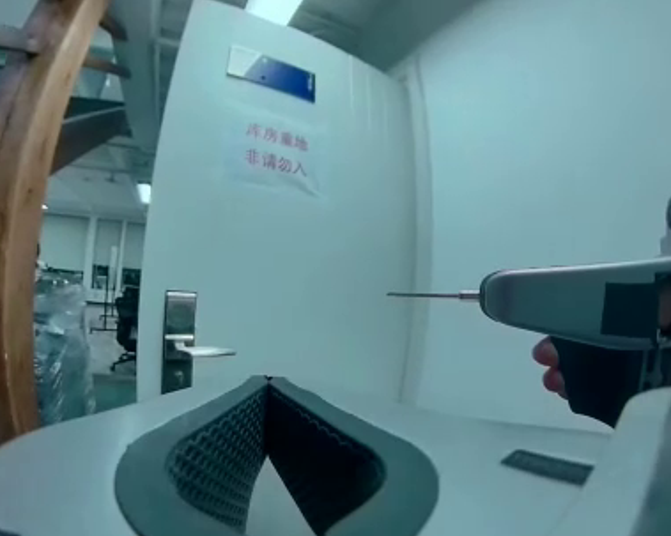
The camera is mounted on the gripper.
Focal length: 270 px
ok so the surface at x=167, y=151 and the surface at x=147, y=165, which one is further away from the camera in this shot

The surface at x=147, y=165.

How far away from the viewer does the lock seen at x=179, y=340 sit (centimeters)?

51.4 cm.

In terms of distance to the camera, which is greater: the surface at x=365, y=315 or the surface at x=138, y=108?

The surface at x=138, y=108.

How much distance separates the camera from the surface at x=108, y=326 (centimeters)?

321.8 cm.

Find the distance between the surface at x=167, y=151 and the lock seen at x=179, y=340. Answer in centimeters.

43.6 cm.

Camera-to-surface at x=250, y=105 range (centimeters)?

60.1 cm.

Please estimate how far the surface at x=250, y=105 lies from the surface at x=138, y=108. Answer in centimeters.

154.6 cm.

